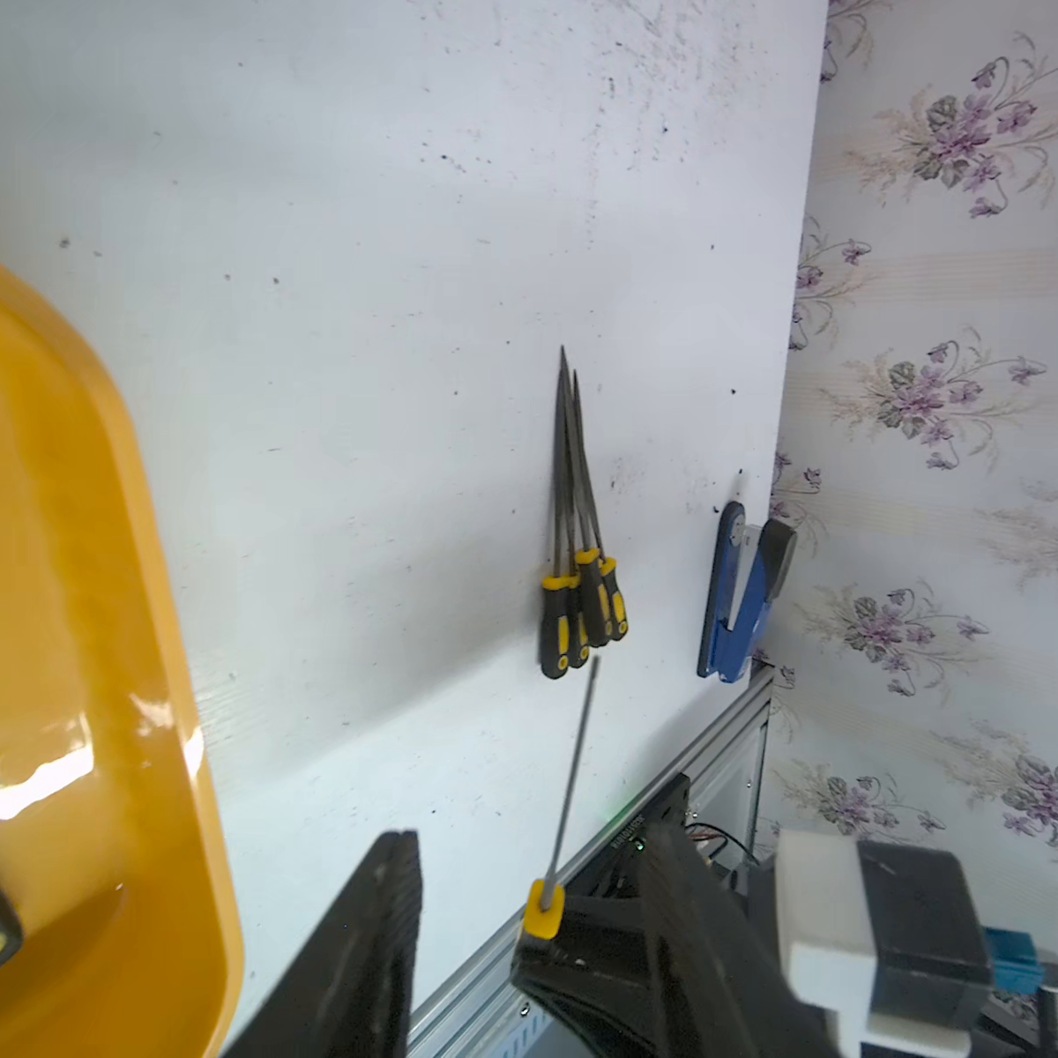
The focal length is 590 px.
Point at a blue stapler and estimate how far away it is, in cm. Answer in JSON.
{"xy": [750, 556], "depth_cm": 54.0}
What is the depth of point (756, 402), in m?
0.55
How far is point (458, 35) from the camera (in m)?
0.25
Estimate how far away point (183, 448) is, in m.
0.21
